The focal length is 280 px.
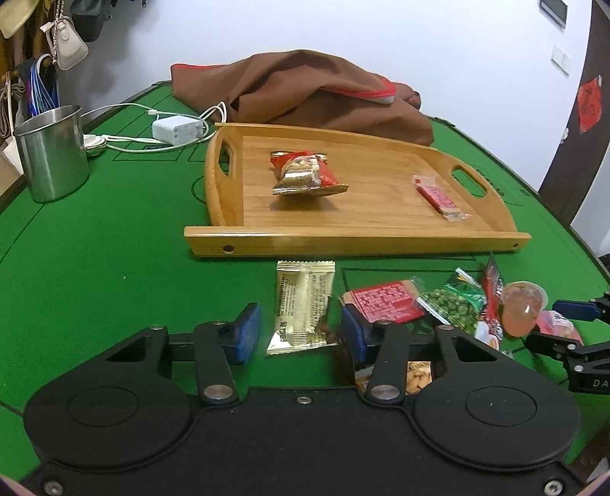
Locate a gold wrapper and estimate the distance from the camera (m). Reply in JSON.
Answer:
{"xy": [303, 305], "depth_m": 0.157}

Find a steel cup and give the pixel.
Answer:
[52,153]

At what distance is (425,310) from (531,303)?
0.315 ft

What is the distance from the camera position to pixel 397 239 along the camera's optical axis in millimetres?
227

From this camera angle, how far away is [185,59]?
2.265ft

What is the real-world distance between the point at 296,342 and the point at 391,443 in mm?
114

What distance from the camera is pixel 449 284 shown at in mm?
216

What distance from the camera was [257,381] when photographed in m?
0.143

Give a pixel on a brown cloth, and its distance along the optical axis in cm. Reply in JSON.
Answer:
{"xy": [305, 95], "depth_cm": 36.5}

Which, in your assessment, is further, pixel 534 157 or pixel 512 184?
pixel 534 157

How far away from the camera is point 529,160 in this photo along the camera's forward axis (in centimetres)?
101.4

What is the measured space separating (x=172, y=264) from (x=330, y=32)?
83.2 centimetres

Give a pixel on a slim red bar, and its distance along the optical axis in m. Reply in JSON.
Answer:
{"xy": [437, 197], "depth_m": 0.320}

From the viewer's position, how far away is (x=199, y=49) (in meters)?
0.677

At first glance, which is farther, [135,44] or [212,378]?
[135,44]

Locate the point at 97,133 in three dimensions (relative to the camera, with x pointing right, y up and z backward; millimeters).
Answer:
(-362, 187, -376)

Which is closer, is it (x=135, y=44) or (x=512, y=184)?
(x=512, y=184)

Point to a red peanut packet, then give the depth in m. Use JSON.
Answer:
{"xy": [307, 176], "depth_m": 0.247}

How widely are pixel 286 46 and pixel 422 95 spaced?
19.15 inches

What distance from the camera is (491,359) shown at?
0.225ft

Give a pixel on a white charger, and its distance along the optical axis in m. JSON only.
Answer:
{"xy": [175, 130], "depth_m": 0.340}

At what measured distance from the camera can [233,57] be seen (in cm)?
71.4

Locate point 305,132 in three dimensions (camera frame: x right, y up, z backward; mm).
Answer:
(2, 160, -401)
